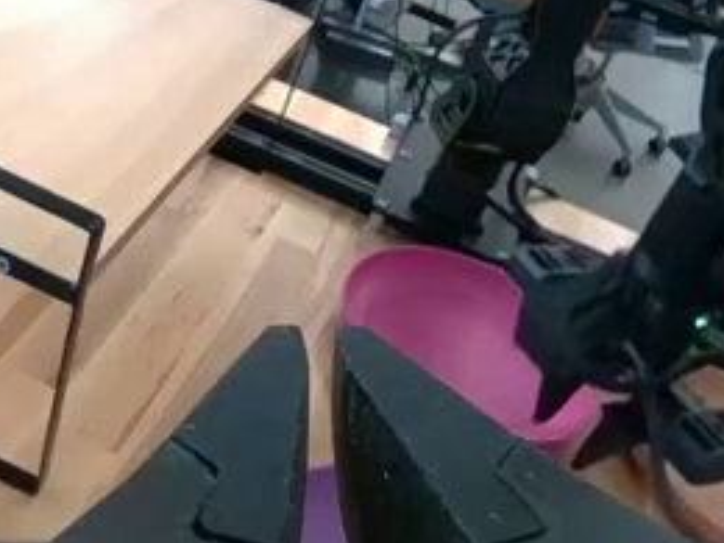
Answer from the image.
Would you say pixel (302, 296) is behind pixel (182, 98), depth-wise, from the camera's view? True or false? True
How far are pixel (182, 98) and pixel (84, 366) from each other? 7 inches
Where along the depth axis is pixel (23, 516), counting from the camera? 17 inches
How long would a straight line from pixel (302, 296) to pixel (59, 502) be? 10 inches
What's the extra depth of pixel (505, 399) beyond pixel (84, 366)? 5 inches
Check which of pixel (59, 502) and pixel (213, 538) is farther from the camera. Pixel (59, 502)
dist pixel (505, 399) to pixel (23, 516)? 14 inches
